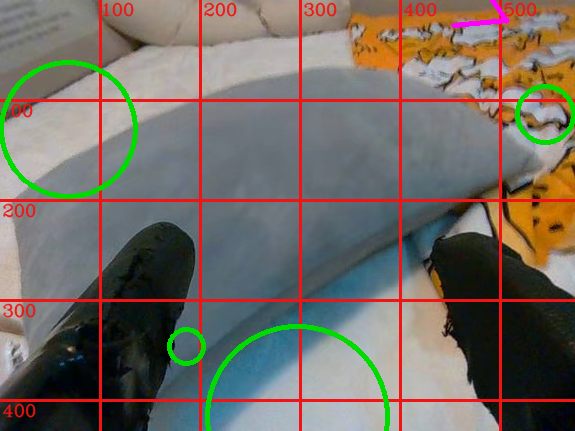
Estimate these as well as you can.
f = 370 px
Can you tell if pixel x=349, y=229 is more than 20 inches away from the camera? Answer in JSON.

{"result": false}

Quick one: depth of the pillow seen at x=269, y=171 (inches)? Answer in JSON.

{"result_in": 9.0}

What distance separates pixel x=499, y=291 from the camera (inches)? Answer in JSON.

{"result_in": 3.0}

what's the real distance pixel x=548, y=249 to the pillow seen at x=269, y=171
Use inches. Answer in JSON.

{"result_in": 9.2}

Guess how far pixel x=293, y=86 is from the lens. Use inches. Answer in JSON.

{"result_in": 11.3}

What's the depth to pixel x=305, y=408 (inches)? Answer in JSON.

{"result_in": 10.1}

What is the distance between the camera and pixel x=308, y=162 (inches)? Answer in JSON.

{"result_in": 9.4}

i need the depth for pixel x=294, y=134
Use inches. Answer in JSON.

{"result_in": 9.7}

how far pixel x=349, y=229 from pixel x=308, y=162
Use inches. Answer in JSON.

{"result_in": 2.1}

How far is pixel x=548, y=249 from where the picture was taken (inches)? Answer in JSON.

{"result_in": 11.5}

